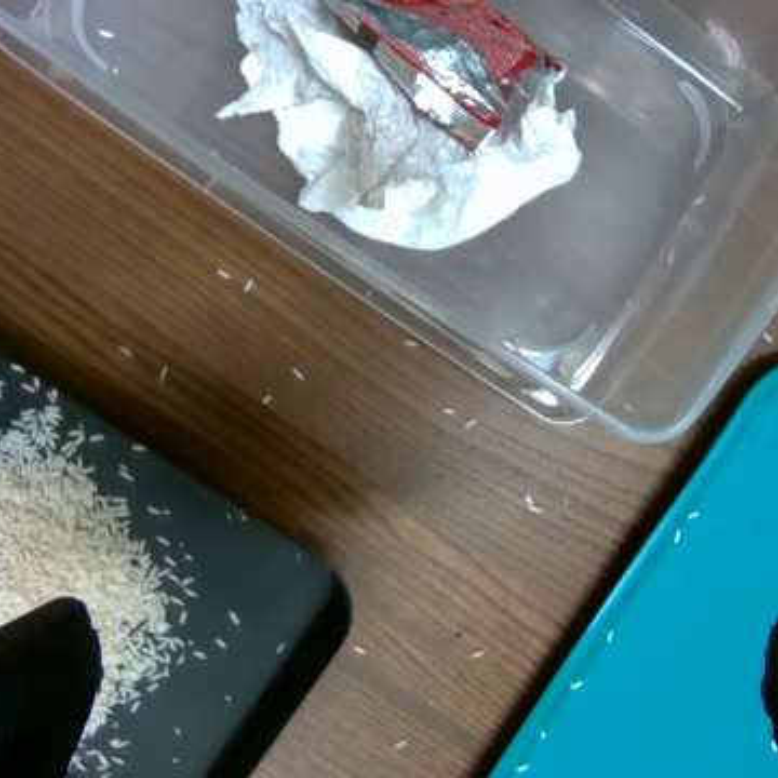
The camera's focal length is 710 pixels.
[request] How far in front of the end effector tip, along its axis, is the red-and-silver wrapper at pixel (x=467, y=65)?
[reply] About 22.3cm
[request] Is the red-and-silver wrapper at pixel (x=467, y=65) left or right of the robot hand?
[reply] Right
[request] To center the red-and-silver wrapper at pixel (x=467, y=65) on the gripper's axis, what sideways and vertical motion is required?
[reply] 1.3cm right, then 6.6cm up
